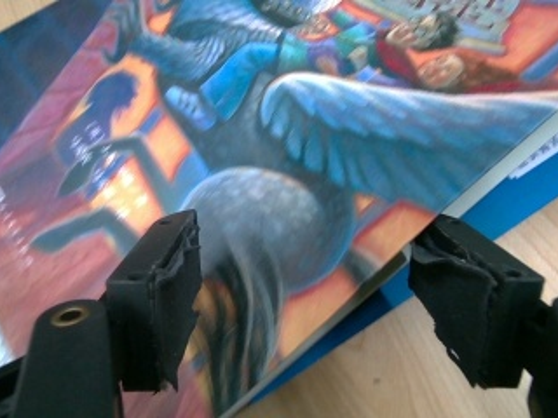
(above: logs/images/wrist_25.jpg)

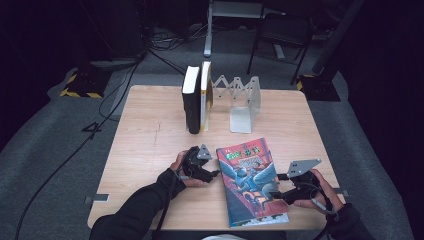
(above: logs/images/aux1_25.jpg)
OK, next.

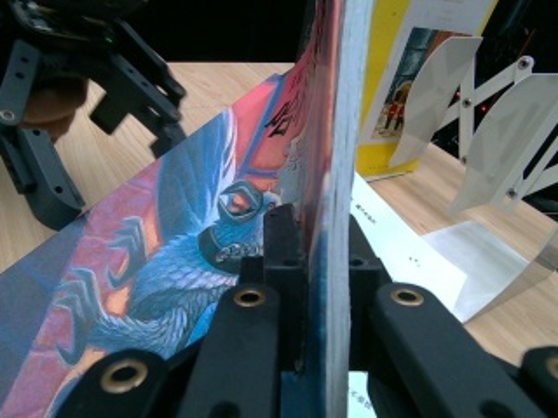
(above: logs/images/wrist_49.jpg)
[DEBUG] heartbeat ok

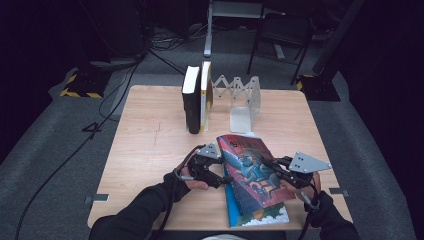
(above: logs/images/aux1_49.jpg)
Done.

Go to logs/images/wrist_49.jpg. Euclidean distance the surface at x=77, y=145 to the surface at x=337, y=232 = 34.6 cm
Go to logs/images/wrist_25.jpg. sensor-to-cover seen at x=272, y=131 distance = 12.3 cm
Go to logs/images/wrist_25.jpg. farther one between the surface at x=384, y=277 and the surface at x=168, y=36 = the surface at x=168, y=36
